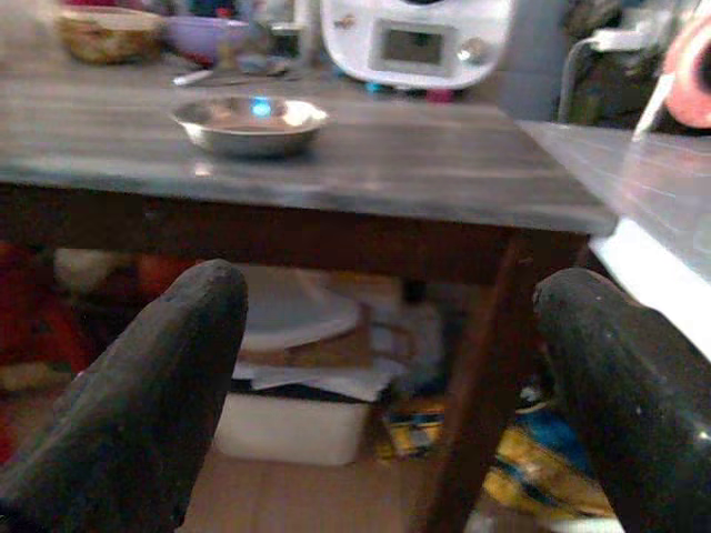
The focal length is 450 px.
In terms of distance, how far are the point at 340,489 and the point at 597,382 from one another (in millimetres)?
917

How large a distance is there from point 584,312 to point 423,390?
32.75 inches

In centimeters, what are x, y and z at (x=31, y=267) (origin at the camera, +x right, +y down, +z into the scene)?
(-58.1, 0.7, 79.7)

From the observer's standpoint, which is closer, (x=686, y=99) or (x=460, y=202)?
(x=460, y=202)

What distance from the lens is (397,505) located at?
864mm

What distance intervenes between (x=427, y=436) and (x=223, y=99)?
689 mm

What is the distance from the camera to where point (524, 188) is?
38.5cm

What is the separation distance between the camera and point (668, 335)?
0.07 m

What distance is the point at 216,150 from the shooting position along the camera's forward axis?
0.39 m

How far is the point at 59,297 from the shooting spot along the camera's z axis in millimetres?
831

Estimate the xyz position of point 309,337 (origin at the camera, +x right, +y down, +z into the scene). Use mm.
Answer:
(-86, 137, 828)

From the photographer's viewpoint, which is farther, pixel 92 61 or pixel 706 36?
pixel 92 61

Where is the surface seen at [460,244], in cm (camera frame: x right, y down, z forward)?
(8.6, -1.5, 36.7)

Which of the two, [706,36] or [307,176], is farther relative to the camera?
[706,36]

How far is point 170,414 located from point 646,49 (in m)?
0.81

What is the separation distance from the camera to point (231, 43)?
752 millimetres

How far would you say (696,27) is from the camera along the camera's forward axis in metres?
0.53

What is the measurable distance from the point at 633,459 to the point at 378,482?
0.93 m

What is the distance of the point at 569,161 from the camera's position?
18.78 inches

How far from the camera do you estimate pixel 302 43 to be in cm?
81.6

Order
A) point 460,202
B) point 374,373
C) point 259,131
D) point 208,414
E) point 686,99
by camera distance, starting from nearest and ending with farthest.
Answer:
1. point 208,414
2. point 460,202
3. point 259,131
4. point 686,99
5. point 374,373

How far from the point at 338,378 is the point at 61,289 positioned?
0.55 meters

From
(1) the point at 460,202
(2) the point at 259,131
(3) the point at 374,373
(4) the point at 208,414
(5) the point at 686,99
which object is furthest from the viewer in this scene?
(3) the point at 374,373
